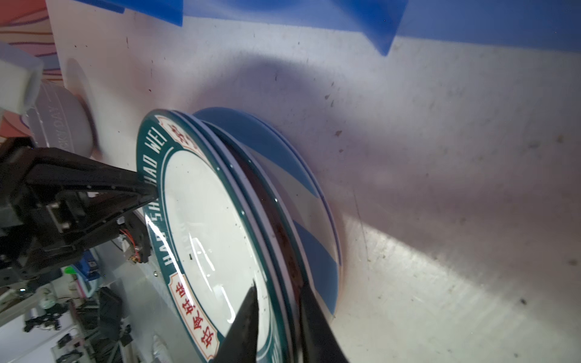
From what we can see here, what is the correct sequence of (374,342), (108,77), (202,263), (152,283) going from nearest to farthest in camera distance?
1. (374,342)
2. (202,263)
3. (108,77)
4. (152,283)

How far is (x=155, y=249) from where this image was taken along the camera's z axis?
8.40 inches

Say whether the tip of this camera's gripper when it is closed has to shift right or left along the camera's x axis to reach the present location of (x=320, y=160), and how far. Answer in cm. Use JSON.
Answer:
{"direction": "right", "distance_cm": 2.6}

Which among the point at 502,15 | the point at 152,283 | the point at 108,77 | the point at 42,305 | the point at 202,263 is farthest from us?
the point at 42,305

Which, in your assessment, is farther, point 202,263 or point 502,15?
point 202,263

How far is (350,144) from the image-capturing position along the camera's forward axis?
0.364 feet

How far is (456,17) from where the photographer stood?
7.6 cm

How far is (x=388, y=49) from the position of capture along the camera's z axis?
9.0 cm

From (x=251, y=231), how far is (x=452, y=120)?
9.3 cm

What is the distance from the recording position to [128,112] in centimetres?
27.4

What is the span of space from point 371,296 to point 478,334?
0.049 m

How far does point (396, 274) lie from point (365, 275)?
0.059 feet

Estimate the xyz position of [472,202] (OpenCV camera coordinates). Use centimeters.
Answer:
(8.4, 0.9, 8.8)

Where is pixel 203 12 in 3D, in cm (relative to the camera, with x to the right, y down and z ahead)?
(-5.4, -11.2, 14.5)

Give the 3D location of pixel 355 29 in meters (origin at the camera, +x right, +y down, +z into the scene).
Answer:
(0.035, -0.066, 0.095)

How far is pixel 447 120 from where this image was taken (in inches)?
3.35

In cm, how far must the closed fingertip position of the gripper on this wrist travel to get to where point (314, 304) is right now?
2.2

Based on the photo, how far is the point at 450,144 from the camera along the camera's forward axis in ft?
0.285

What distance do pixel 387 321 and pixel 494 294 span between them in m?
0.057

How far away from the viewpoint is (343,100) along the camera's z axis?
10.6 centimetres

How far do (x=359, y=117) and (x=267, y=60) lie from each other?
67mm

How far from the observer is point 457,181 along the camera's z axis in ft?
0.291

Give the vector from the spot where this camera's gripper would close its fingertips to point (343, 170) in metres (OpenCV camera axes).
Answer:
(0.038, -0.056, 0.023)

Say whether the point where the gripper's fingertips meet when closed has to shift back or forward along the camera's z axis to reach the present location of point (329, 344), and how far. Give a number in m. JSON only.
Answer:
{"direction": "back", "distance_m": 0.033}

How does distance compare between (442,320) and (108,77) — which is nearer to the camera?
(442,320)

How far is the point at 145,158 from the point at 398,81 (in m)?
0.186

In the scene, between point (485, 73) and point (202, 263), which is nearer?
point (485, 73)
